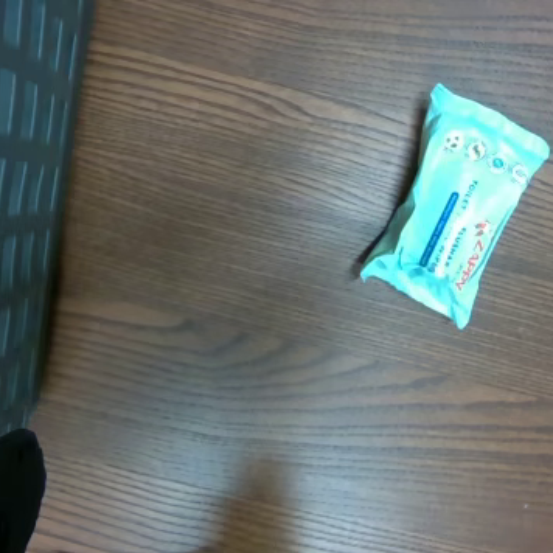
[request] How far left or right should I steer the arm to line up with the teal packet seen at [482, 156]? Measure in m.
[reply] 0.109 meters right
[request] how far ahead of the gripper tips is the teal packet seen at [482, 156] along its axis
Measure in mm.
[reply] 234 millimeters
